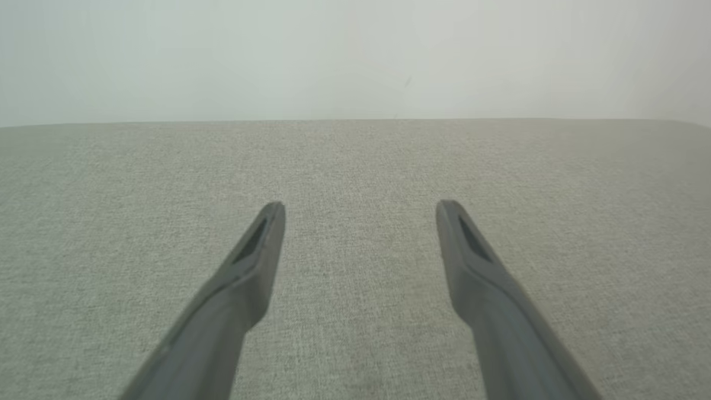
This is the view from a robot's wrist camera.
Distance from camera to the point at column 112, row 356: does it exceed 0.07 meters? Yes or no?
yes
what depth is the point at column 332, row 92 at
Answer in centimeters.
Depth: 58.4 centimeters.
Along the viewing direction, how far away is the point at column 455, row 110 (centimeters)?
Depth: 63.1 centimeters.
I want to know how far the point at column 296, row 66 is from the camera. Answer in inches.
Roughly 21.7 inches.
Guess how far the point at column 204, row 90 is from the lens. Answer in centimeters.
54.5 centimeters from the camera.
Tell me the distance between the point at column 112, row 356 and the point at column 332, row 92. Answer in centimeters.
Roughly 48.8 centimeters.
